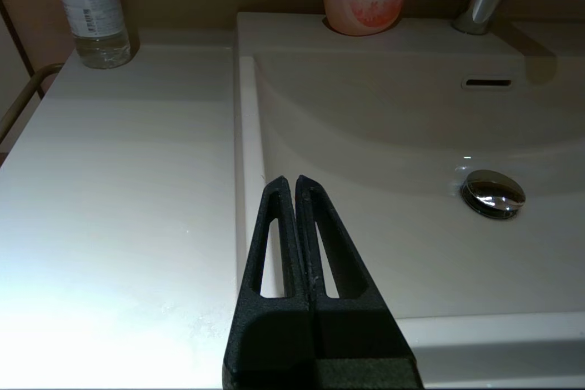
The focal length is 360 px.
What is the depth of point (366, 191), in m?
0.430
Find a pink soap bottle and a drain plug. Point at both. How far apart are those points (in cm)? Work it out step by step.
Pink soap bottle: at (359, 17), depth ~ 42.1 cm
Drain plug: at (493, 193), depth ~ 42.8 cm
Offset in the image plane ~ 26.3 cm
Depth offset = 42.8 - 42.1 = 0.7 cm
Distance = sqrt(offset in the image plane**2 + depth offset**2) = sqrt(26.3**2 + 0.7**2) = 26.3 cm
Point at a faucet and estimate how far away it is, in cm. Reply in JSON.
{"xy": [470, 23], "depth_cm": 45.9}
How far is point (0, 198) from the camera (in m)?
0.324
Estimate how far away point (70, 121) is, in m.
0.398
